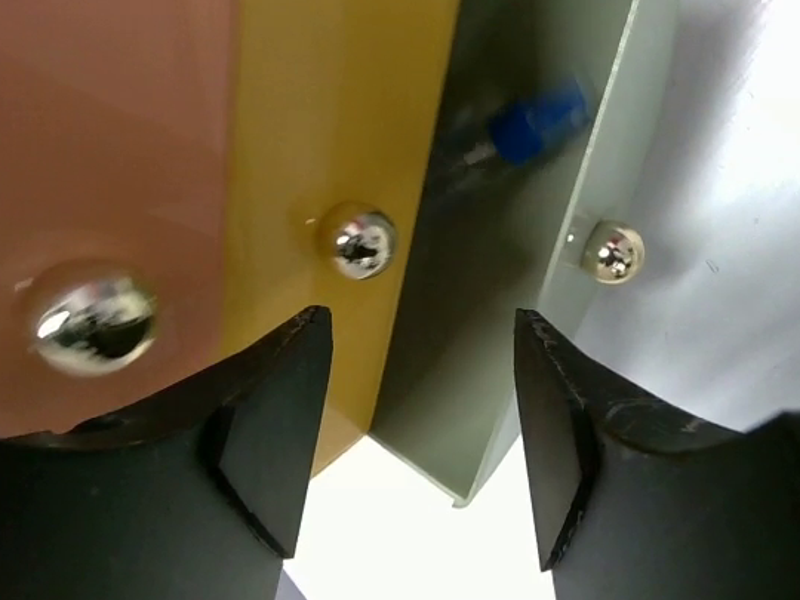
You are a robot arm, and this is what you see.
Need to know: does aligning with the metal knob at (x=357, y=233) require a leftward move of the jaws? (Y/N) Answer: Y
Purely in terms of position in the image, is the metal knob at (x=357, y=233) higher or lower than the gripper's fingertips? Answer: higher
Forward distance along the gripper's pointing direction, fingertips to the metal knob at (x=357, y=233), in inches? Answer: 1.1 inches
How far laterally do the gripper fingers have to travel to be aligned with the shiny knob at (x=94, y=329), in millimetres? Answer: 59 millimetres left
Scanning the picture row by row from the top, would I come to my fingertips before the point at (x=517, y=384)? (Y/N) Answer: Y
